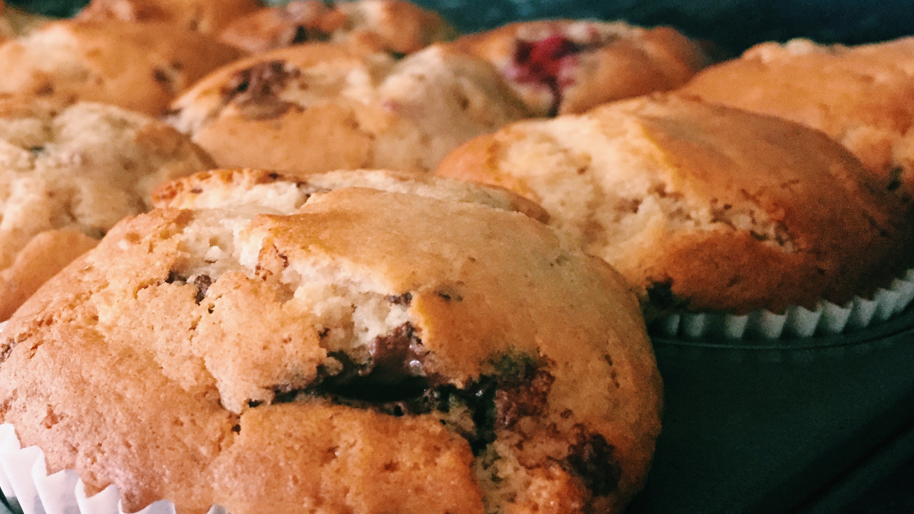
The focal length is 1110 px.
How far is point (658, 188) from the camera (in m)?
0.18
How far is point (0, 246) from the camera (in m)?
0.18
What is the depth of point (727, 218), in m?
0.17
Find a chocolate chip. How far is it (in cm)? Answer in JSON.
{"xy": [261, 91], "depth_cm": 23.5}
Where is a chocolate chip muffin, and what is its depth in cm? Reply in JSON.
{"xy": [348, 374], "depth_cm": 13.2}
